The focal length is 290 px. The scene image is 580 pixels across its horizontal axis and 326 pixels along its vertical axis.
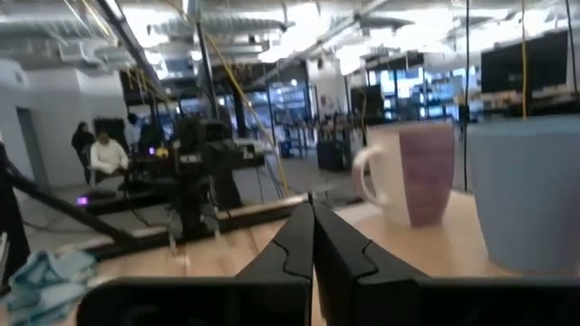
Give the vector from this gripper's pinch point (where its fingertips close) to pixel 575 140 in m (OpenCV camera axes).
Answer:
(0.146, -0.031, 0.048)

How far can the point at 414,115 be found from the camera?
4851 millimetres

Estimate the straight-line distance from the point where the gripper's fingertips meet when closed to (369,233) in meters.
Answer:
0.214

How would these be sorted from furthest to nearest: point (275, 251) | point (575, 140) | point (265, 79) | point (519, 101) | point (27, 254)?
point (265, 79) → point (519, 101) → point (27, 254) → point (575, 140) → point (275, 251)

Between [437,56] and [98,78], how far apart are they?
5.722 m

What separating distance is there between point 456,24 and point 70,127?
6.597 m

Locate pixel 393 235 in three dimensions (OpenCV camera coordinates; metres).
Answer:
(0.105, 0.071, 0.289)

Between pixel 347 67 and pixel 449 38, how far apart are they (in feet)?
5.583

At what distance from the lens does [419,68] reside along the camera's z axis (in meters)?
4.863

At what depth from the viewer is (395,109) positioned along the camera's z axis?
493.2 cm

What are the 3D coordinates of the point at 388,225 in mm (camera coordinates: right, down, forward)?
(108, 65, 315)

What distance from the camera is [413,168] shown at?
0.918ft

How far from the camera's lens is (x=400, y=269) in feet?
0.200

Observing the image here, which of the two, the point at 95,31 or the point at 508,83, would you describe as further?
the point at 95,31

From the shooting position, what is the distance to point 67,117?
195.12 inches

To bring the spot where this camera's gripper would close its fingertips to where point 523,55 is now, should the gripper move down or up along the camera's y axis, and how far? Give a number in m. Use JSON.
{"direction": "up", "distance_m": 1.245}

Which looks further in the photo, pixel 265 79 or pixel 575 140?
pixel 265 79

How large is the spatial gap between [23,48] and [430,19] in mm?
6472

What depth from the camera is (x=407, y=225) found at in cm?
30.3

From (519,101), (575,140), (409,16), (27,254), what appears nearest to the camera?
(575,140)

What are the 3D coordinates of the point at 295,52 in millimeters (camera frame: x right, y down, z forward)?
(162, -2186, 5730)

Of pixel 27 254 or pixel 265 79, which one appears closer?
pixel 27 254

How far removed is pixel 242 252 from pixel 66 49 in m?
5.796

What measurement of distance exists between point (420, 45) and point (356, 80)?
1170 mm

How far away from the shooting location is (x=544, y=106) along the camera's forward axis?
3.154 meters

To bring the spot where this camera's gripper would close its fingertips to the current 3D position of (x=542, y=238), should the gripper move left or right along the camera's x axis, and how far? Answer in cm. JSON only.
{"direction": "right", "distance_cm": 14.7}

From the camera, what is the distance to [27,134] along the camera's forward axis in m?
4.850
